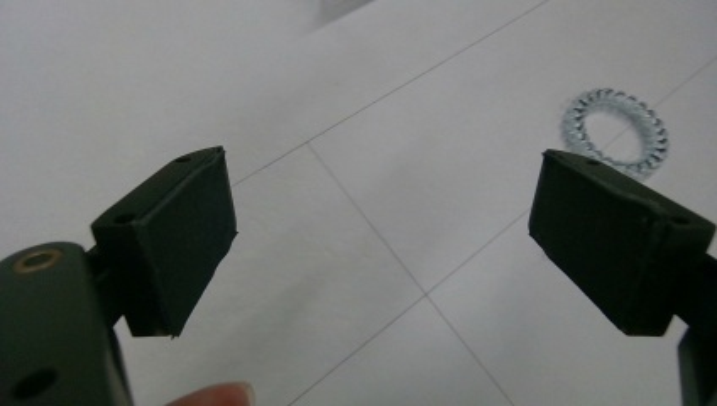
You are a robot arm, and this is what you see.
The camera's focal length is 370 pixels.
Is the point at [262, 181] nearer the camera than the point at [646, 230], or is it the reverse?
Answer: The point at [646, 230] sits closer.
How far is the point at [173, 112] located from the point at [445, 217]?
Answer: About 15 cm apart.
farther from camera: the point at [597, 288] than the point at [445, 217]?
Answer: Nope.
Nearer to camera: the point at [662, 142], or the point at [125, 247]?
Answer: I'd say the point at [125, 247].
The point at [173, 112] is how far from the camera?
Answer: 19 cm or so.
